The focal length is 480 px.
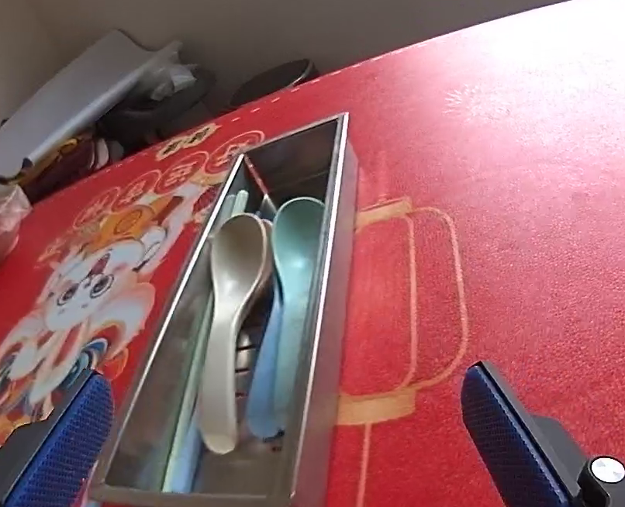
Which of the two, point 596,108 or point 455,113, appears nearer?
point 596,108

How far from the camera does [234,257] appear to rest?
0.929 feet

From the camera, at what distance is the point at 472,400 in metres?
0.106

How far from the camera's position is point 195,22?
47.62 inches

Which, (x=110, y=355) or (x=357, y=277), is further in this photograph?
(x=110, y=355)

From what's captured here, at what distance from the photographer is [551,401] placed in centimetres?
16.1

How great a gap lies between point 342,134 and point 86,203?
445mm

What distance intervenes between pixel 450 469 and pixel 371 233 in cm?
16.0

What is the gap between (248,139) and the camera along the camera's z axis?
0.509 meters

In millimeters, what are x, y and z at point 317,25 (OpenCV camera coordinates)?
(20, -605, 1178)

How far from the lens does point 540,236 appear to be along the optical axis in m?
0.227

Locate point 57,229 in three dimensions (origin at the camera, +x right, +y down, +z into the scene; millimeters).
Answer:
(-348, -32, 591)

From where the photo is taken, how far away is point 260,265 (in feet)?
0.892

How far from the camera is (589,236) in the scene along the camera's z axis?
0.692ft

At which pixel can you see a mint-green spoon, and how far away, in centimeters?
(295, 270), 26.0 centimeters

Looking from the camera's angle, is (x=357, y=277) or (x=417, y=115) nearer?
(x=357, y=277)

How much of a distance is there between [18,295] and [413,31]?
1.105 m

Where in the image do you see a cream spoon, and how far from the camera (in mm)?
(233, 324), 236 mm

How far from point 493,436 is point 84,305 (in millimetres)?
381
